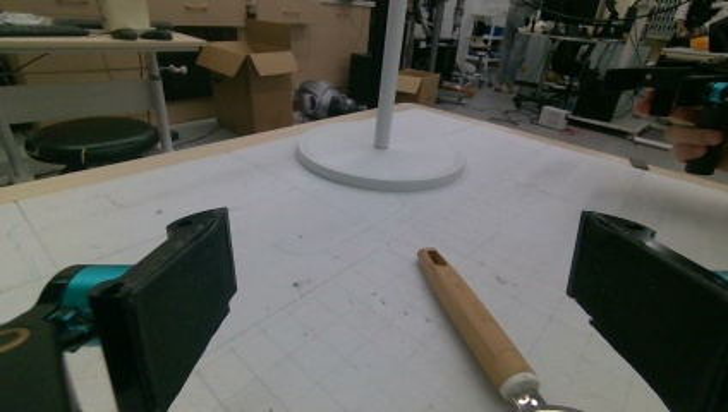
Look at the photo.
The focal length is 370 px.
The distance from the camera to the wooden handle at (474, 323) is 8 inches.
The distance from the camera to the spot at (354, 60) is 133 inches.
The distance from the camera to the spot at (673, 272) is 3 inches.
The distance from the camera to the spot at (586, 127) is 130 inches.
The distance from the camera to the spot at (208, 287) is 3 inches.
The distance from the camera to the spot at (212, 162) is 16 inches.
